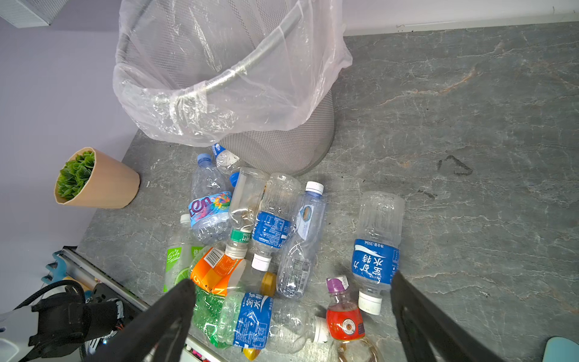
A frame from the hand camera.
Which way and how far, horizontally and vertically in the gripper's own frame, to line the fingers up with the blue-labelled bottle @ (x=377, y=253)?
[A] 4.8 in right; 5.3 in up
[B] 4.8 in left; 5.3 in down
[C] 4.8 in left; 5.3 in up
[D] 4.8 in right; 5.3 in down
D
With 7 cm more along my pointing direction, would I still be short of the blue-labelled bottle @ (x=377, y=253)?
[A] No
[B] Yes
B
